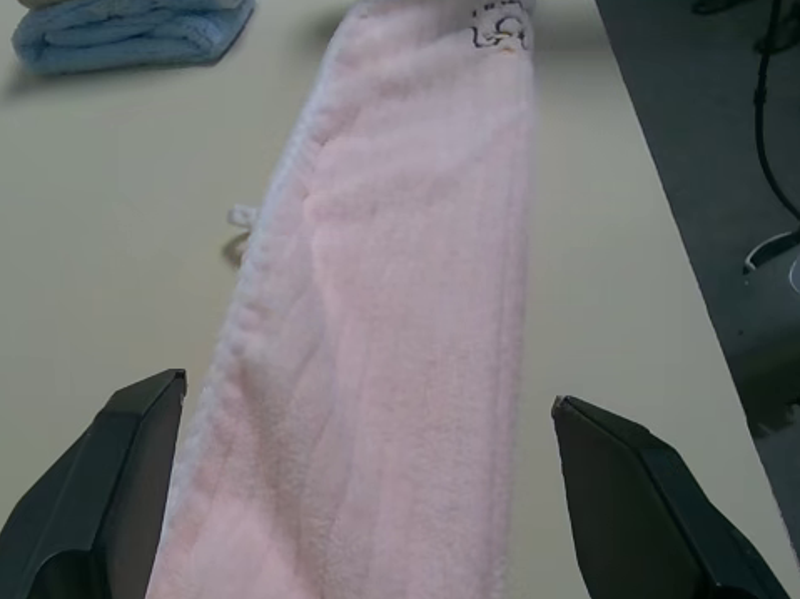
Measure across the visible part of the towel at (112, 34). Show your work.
Real size ~ 15.6 cm
Edge pixels: (17, 54), (253, 7)
Size in the image = sqrt((253 - 17)**2 + (54 - 7)**2) = 241 px
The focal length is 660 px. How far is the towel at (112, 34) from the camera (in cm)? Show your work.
Depth = focal length * real size / size in the image = 660 * 15.6 / 241 = 42.7 cm
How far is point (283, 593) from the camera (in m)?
0.199
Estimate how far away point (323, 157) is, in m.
0.305
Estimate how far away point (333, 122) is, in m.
0.317
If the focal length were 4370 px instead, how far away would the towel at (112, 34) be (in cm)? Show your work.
Depth = focal length * real size / size in the image = 4370 * 15.6 / 241 = 282.9 cm
